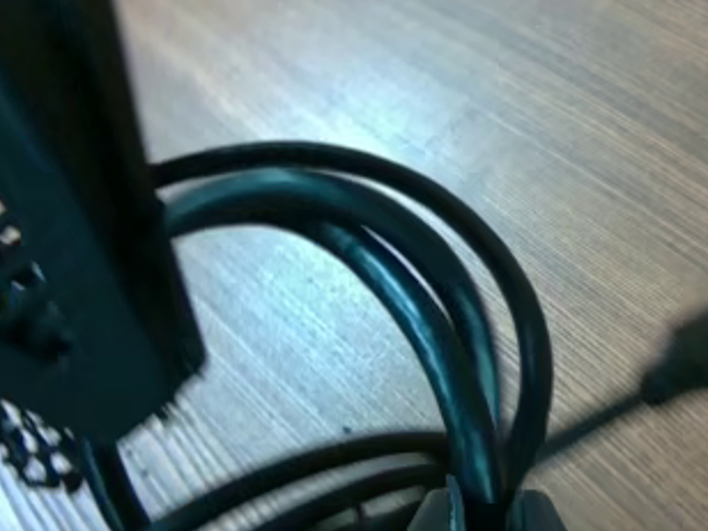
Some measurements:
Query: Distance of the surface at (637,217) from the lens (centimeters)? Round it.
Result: Approx. 37 cm
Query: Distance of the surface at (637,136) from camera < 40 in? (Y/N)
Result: Y
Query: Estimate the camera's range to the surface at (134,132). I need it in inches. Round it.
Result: Approx. 5 in
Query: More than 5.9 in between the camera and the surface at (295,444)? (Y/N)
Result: Y
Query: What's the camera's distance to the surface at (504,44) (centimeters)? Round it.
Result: Approx. 44 cm
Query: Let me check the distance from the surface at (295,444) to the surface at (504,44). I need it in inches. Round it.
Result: Approx. 10 in
